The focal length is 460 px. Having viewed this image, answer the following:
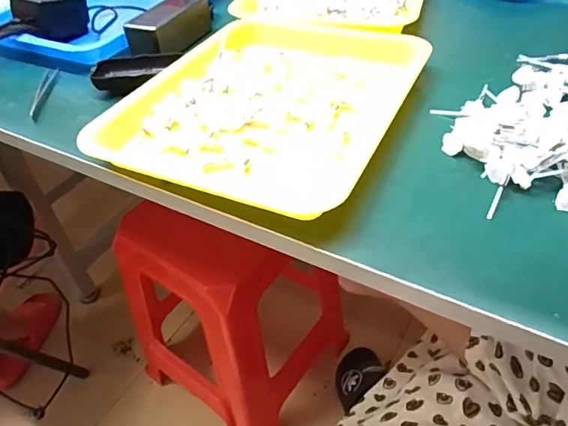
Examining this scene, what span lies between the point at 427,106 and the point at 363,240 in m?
0.209

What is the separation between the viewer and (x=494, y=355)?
0.438 meters

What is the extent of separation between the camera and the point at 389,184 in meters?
0.384

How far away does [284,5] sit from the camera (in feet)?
2.133

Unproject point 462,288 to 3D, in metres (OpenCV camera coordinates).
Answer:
(0.121, 0.051, 0.308)

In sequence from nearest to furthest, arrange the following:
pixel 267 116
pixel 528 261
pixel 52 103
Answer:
pixel 528 261 → pixel 267 116 → pixel 52 103

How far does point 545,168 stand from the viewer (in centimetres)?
37.0

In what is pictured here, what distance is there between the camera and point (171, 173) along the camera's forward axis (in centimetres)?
41.3

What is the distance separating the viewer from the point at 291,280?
89.3cm

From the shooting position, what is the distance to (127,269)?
2.583 ft

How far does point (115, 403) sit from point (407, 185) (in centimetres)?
92.8

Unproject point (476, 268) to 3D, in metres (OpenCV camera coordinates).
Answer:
(0.135, 0.039, 0.321)

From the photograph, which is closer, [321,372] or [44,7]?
[44,7]

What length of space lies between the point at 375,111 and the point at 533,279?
22.5cm

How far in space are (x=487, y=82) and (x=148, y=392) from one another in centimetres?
93.4

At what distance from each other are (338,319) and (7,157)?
770 mm

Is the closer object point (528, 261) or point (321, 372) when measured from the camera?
point (528, 261)

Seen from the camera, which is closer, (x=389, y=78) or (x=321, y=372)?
(x=389, y=78)

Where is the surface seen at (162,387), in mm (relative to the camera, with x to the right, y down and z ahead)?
(-278, 398, 1042)

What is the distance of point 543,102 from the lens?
444 millimetres

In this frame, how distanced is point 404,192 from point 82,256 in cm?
105.0

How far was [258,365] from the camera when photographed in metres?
0.796

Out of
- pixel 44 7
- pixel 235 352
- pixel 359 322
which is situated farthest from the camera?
pixel 359 322
